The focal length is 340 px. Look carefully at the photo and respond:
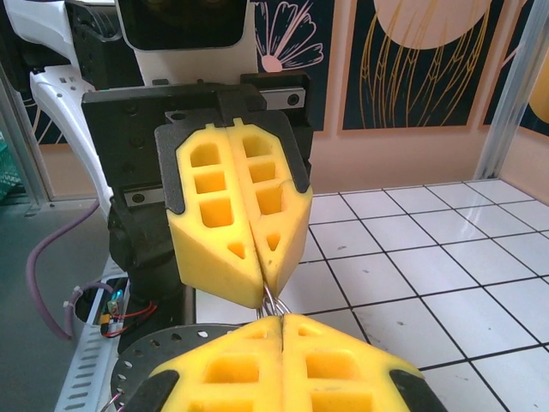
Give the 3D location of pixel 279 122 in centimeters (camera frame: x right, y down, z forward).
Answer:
(0.2, -3.5, 13.6)

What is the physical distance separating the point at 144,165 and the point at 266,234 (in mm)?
74

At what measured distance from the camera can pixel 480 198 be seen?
70.6 centimetres

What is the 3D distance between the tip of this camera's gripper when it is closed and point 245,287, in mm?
19

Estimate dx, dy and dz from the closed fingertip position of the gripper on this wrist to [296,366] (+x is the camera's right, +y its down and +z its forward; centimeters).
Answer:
(0.2, -0.4, -2.8)

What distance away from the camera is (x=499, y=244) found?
1.859 ft

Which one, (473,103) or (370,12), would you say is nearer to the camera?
(370,12)

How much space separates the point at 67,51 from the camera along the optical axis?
10.91 inches

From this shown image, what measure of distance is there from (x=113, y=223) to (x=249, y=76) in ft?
0.894

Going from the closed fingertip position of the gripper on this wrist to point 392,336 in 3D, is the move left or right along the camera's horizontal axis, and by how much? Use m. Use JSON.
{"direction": "right", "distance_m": 0.139}

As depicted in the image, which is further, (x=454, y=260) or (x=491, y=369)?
(x=454, y=260)

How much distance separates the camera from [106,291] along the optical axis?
0.463 metres

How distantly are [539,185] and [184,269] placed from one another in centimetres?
87.3

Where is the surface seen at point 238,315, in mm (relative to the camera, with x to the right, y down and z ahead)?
(-46, 134, 429)

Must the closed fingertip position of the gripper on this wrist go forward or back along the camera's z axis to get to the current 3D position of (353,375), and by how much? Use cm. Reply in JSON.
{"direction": "back", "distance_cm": 2.4}

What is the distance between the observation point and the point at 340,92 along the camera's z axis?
0.692m

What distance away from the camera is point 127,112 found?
0.132m

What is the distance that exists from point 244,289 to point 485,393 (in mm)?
368

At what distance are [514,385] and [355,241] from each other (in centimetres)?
27.8

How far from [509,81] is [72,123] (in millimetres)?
853

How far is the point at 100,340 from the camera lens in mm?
392

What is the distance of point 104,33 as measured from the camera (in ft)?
0.739

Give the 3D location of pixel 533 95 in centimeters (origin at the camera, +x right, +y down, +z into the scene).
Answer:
(56.7, -24.8, 73.2)

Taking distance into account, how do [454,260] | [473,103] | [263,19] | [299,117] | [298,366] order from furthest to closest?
1. [473,103]
2. [263,19]
3. [454,260]
4. [299,117]
5. [298,366]

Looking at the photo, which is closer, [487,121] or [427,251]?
[427,251]

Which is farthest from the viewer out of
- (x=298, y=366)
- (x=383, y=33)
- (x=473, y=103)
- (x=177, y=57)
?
(x=473, y=103)

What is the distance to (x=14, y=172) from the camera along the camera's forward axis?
68.8cm
